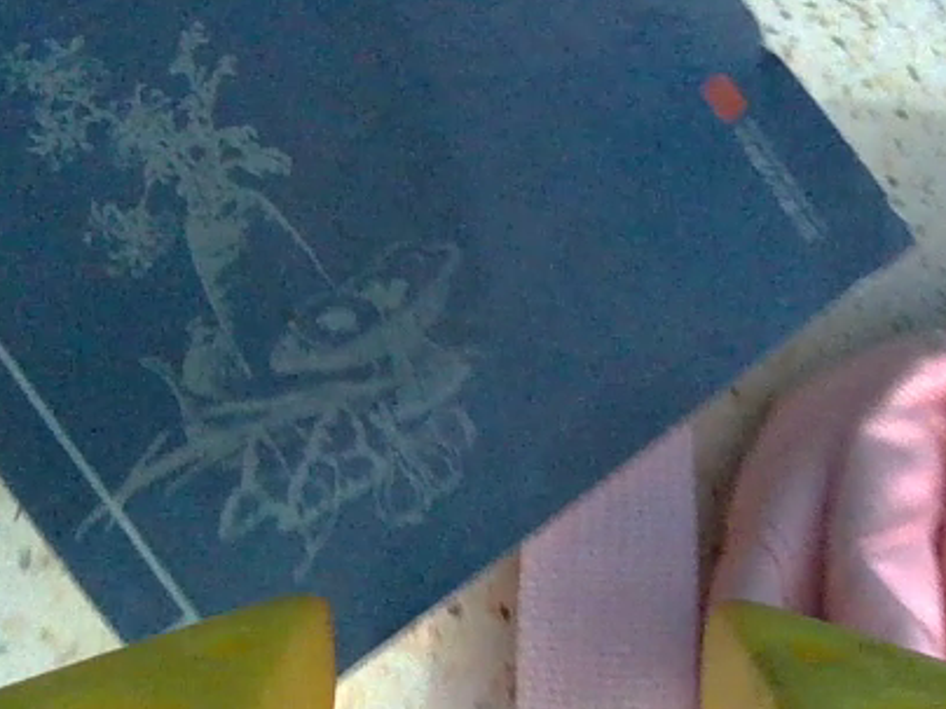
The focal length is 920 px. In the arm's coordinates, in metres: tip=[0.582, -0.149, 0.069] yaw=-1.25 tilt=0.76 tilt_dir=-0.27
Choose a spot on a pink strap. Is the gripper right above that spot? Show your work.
Pink strap: pixel (602, 597)
Going straight down, the gripper lands at: (393, 595)
Error right in the image: about 0.030 m
Error up in the image: about -0.002 m
Image right, in the arm's axes = (cos(yaw), sin(yaw)) = (cos(-1.25), sin(-1.25)) = (0.315, -0.949)
Image up, in the arm's axes = (-sin(yaw), cos(yaw)) = (0.949, 0.315)
Move = error right * image right + error up * image up = 0.030 * (0.315, -0.949) + (-0.002) * (0.949, 0.315) = (0.008, -0.029) m
New position = tip + move = (0.582, -0.149) + (0.008, -0.029) = (0.590, -0.178) m
Length of the move = sqrt(0.008^2 + (-0.029)^2) = 0.030 m
Lined up (within 0.02 m)? 0.030 >= 0.02, so no
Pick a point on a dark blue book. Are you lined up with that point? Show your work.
Dark blue book: pixel (293, 153)
Going straight down, the gripper lands at: (393, 595)
Error right in the image: about -0.016 m
Error up in the image: about 0.061 m
Image right, in the arm's axes = (cos(yaw), sin(yaw)) = (cos(-1.25), sin(-1.25)) = (0.315, -0.949)
Image up, in the arm's axes = (-sin(yaw), cos(yaw)) = (0.949, 0.315)
Move = error right * image right + error up * image up = -0.016 * (0.315, -0.949) + 0.061 * (0.949, 0.315) = (0.053, 0.034) m
New position = tip + move = (0.582, -0.149) + (0.053, 0.034) = (0.635, -0.115) m
Length of the move = sqrt(0.053^2 + 0.034^2) = 0.063 m
Lined up (within 0.02 m)? 0.063 >= 0.02, so no
